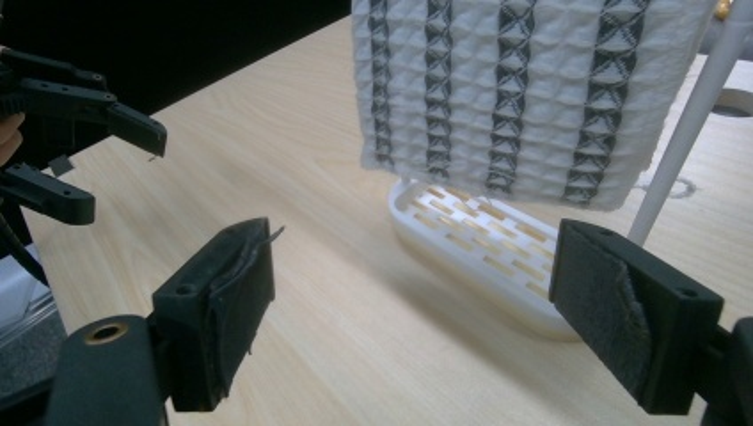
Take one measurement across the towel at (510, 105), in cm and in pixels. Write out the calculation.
Physical span ≈ 13.8 cm
Opposite edges: (357, 105), (668, 105)
Apparent span = 668 − 357 = 311 px
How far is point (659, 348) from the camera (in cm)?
6.8
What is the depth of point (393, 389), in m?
0.21
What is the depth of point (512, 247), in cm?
25.3
